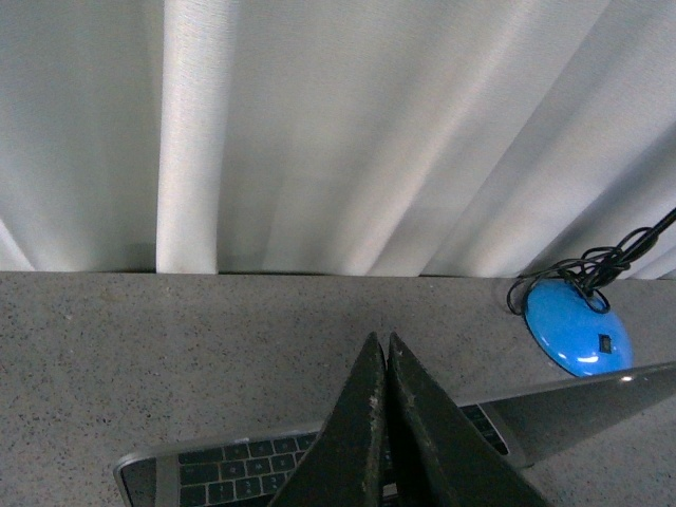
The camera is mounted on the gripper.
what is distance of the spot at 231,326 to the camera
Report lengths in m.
0.377 m
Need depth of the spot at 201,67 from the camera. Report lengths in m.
0.225 m
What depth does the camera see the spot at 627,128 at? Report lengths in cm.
37.7 cm
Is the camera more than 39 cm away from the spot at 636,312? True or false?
true
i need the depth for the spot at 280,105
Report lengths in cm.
30.8 cm
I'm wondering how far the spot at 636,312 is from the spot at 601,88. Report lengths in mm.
361 mm
